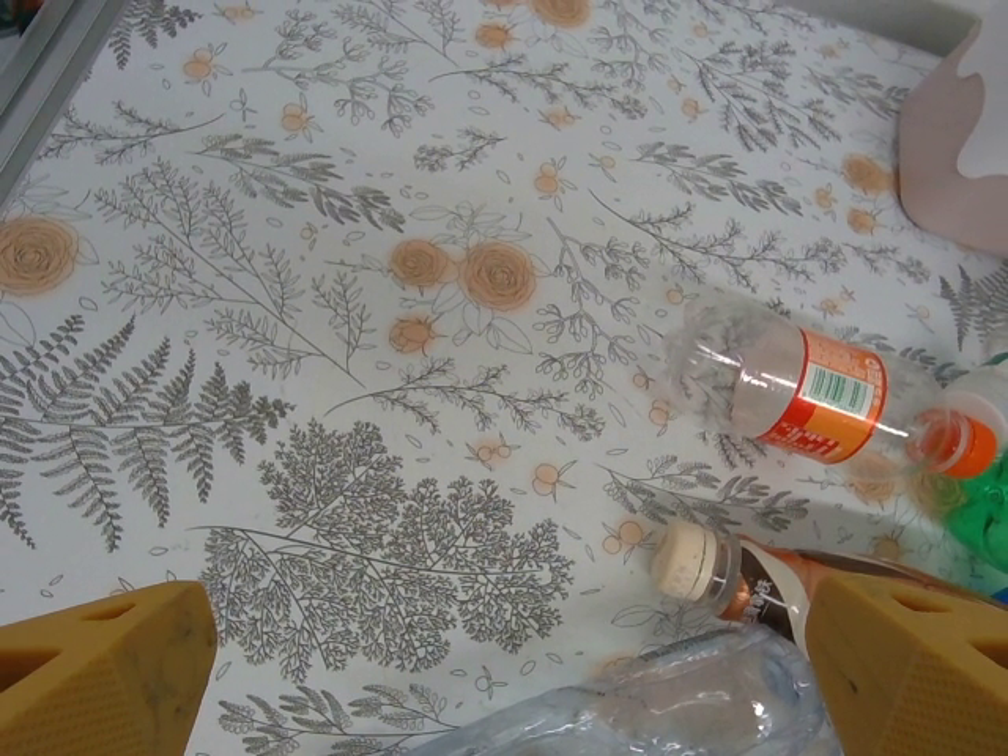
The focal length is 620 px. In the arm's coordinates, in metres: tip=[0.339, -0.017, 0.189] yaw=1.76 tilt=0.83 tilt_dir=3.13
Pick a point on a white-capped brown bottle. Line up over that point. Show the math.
White-capped brown bottle: pixel (700, 563)
Going straight down, the gripper lands at: (424, 612)
Error right in the picture ≈ 0.112 m
Error up in the picture ≈ 0.017 m
Picture right, in the arm's axes = (cos(yaw), sin(yaw)) = (cos(1.76), sin(1.76)) = (-0.188, 0.982)
Picture up, in the arm's axes = (-sin(yaw), cos(yaw)) = (-0.982, -0.188)
Move = error right × picture right + error up × picture up = 0.112 × (-0.188, 0.982) + 0.017 × (-0.982, -0.188) = (-0.038, 0.107) m
Goal = tip + move = (0.339, -0.017) + (-0.038, 0.107) = (0.301, 0.090) m
Distance to move = √((-0.038)² + 0.107²) = 0.114 m
Lined up before moving (within 0.02 m)? 0.114 ≥ 0.02, so no
